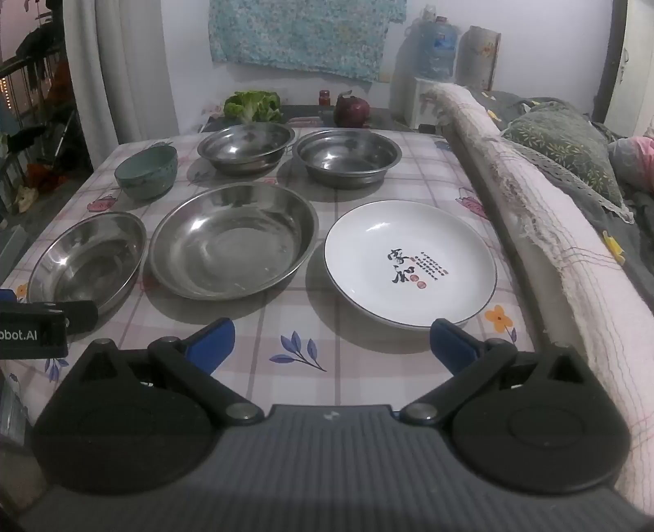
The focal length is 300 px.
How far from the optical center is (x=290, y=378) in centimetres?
24.1

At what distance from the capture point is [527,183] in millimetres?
391

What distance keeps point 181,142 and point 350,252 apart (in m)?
0.51

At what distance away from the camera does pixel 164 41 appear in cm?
125.5

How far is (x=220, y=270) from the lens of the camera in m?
0.33

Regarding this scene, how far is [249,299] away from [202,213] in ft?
0.50

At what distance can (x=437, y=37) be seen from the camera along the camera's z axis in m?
1.46

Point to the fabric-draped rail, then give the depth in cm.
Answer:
(531, 204), 36.5 cm

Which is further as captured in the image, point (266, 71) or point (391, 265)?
point (266, 71)

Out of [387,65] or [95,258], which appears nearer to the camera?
[95,258]

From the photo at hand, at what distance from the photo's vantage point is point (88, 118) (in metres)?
1.17

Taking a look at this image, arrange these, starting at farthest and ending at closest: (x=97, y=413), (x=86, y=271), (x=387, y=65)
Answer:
(x=387, y=65) → (x=86, y=271) → (x=97, y=413)

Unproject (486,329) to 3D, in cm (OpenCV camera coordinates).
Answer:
(15.8, 8.2, 27.3)

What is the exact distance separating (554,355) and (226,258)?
32.9cm

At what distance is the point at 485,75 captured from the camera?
162.7cm

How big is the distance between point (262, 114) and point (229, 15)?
1619mm

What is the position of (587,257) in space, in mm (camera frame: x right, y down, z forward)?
(311, 11, 271)

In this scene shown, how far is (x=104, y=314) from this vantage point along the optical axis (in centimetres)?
27.2
